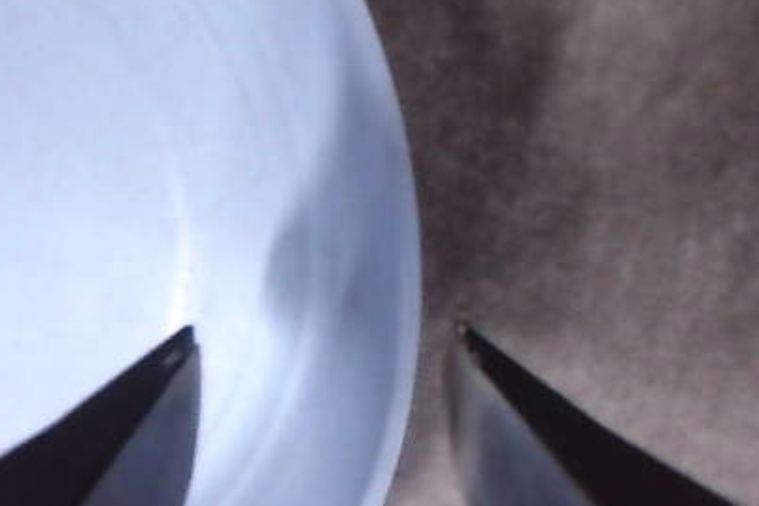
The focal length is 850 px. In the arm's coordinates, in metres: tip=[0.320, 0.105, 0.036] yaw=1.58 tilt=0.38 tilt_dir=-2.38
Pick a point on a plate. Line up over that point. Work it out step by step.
Plate: at (55, 106)
Going straight down, the gripper lands at: (347, 368)
Gap right in the image ≈ -0.056 m
Gap up in the image ≈ 0.041 m
Image right, in the arm's axes = (cos(yaw), sin(yaw)) = (cos(1.58), sin(1.58)) = (-0.009, 1.000)
Image up, in the arm's axes = (-sin(yaw), cos(yaw)) = (-1.000, -0.009)
Move = gap right · image right + gap up · image up = -0.056 · (-0.009, 1.000) + 0.041 · (-1.000, -0.009) = (-0.040, -0.056) m
New position = tip + move = (0.320, 0.105) + (-0.040, -0.056) = (0.280, 0.049) m
Length of the move = √((-0.040)² + (-0.056)²) = 0.069 m
Already lined up (within 0.02 m)? 0.069 ≥ 0.02, so no
